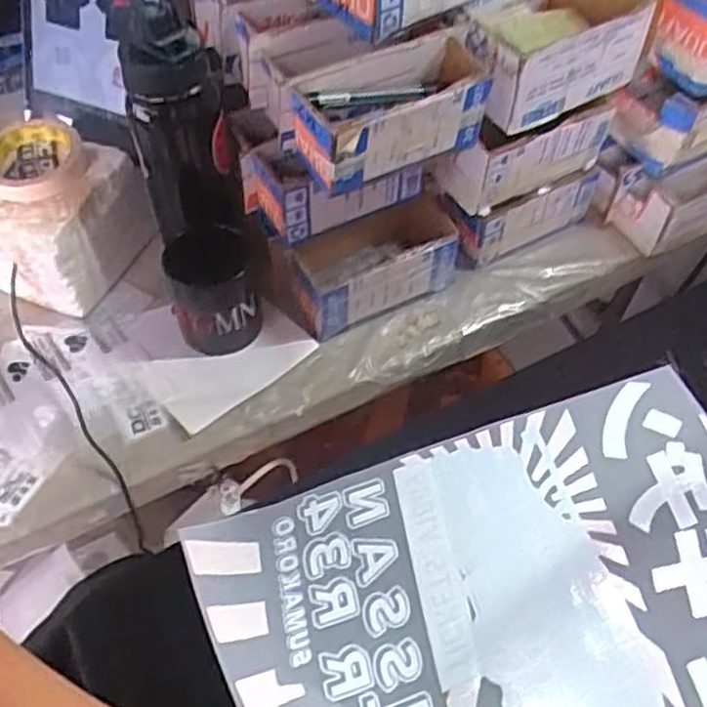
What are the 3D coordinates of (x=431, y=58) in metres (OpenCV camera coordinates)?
(0.068, -0.261, 0.641)

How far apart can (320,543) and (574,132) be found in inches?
18.36

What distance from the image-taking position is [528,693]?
15.99 inches

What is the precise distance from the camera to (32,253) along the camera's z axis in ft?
2.197

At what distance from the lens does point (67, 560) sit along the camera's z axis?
663 mm

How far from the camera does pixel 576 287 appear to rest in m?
0.775

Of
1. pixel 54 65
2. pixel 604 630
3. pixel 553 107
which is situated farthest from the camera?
pixel 54 65

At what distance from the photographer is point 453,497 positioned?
481mm

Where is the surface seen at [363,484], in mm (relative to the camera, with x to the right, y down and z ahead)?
(7, 87, 481)

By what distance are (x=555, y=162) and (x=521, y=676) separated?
489 mm

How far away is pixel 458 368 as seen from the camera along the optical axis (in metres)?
0.747

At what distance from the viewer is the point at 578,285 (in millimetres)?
775

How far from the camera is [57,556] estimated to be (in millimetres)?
652

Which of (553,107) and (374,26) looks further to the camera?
(553,107)

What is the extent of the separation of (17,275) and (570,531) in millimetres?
564

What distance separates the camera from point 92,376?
0.690 meters

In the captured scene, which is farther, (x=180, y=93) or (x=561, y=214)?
(x=561, y=214)

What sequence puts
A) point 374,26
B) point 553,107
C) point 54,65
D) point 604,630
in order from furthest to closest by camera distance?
point 54,65
point 553,107
point 374,26
point 604,630

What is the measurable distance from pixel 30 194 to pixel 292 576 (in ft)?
1.450

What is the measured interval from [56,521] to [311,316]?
0.289 meters

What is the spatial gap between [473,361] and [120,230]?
0.383m

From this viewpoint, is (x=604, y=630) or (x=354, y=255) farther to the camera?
(x=354, y=255)

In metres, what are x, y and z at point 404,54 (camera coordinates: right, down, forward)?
(0.044, -0.257, 0.625)
